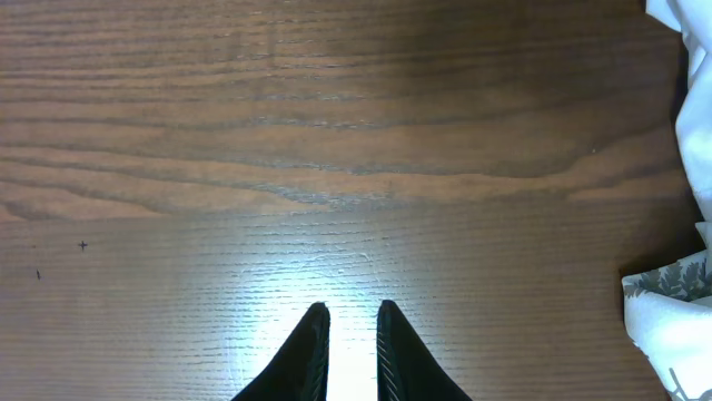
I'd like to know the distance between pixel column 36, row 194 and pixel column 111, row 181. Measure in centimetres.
5.2
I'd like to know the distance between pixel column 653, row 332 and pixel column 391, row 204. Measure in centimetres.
15.0
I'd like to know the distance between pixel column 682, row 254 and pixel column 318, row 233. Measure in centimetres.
21.2
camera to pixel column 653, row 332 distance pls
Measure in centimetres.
18.4
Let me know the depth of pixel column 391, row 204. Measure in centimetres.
21.4
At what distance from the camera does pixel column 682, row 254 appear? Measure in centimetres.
20.6
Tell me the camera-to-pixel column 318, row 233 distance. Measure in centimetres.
21.9
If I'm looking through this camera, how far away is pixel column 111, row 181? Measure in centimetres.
22.4
